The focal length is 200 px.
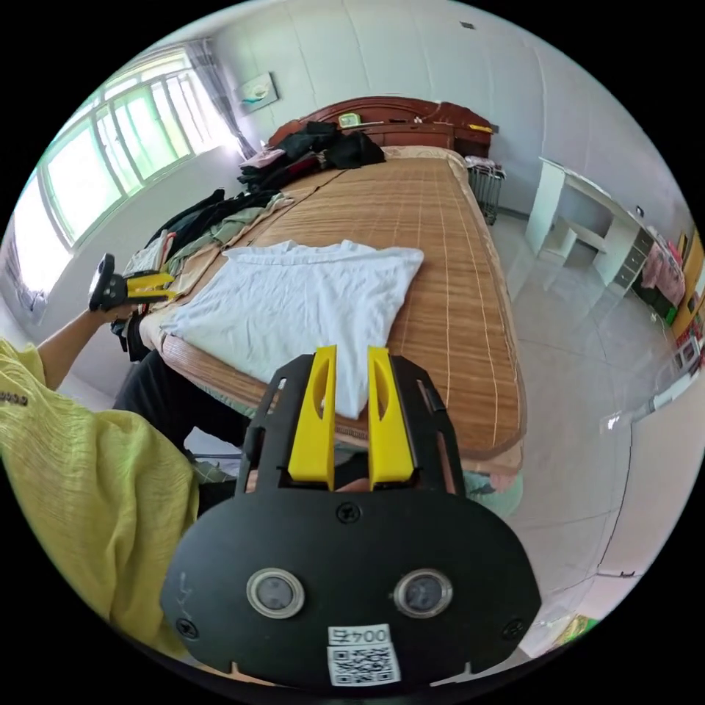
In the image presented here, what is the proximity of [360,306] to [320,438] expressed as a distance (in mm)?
315

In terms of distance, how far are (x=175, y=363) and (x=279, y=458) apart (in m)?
0.549

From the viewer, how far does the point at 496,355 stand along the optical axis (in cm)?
26.7

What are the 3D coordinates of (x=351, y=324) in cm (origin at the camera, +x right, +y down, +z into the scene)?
(-0.5, -5.4, 33.1)

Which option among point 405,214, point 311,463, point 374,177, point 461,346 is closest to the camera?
point 311,463

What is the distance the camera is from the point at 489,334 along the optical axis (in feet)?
0.963

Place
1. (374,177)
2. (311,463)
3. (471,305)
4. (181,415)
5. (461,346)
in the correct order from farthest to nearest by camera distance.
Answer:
(374,177) > (181,415) > (471,305) > (461,346) > (311,463)

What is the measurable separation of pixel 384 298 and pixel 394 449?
0.324 metres

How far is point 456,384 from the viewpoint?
0.811 ft

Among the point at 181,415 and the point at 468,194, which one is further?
the point at 468,194

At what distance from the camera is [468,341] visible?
29.4cm

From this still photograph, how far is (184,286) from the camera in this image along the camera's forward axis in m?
0.617

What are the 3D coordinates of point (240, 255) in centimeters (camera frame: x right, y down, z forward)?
(-39.8, -35.5, 59.7)

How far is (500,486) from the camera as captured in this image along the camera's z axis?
0.211m

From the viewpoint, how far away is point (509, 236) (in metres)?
1.329

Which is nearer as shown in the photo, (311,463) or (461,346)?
(311,463)

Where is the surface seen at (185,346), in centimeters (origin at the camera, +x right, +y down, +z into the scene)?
(-43.3, -3.0, 41.6)

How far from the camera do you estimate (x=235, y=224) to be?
69.4 cm

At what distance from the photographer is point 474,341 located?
29.1 cm

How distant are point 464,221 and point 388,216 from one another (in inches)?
9.74

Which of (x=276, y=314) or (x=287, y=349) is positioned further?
(x=276, y=314)

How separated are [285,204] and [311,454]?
1.148 m

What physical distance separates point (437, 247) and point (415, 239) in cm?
7.2
